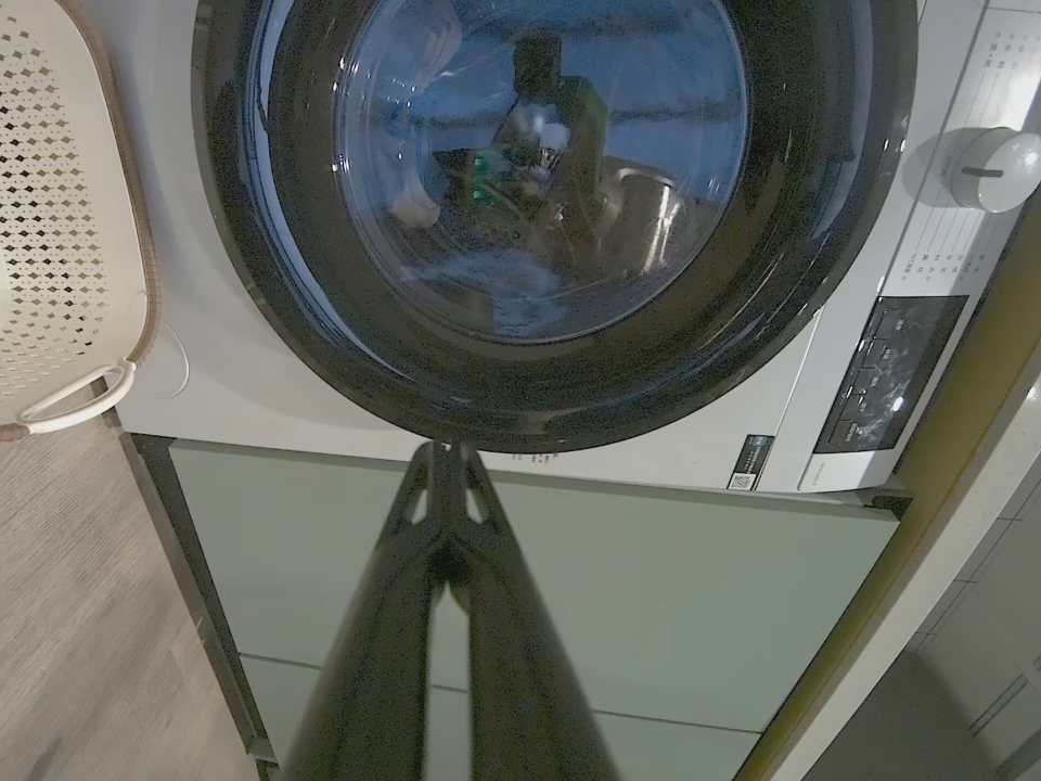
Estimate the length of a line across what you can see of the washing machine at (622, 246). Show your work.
True span ~ 68.3 cm
Endpoints: (156, 246), (1004, 246)
Span in the image = 1004 - 156 = 848 px
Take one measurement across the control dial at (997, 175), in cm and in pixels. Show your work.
True span ~ 5.5 cm
Endpoints: (990, 212), (1008, 128)
Span in the image = sqrt((1008 - 990)**2 + (212 - 128)**2) = 86 px
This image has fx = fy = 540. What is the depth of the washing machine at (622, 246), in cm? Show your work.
Depth = focal length * true span / span in the image = 540 * 68.3 / 848 = 43.5 cm
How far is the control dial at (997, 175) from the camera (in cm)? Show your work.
Depth = focal length * true span / span in the image = 540 * 5.5 / 86 = 34.5 cm
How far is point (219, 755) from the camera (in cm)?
97.9
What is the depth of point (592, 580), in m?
0.599
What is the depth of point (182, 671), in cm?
86.0
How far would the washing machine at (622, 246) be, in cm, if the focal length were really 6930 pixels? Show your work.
Depth = focal length * true span / span in the image = 6930 * 68.3 / 848 = 558.2 cm
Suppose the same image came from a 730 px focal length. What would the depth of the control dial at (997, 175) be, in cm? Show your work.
Depth = focal length * true span / span in the image = 730 * 5.5 / 86 = 46.7 cm
